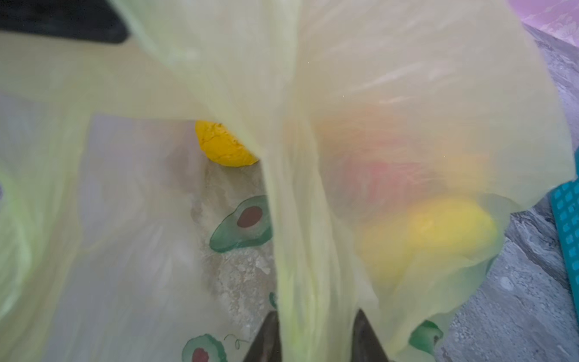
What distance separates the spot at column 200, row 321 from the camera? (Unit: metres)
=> Its depth is about 0.23 m.
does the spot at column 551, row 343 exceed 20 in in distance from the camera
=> No.
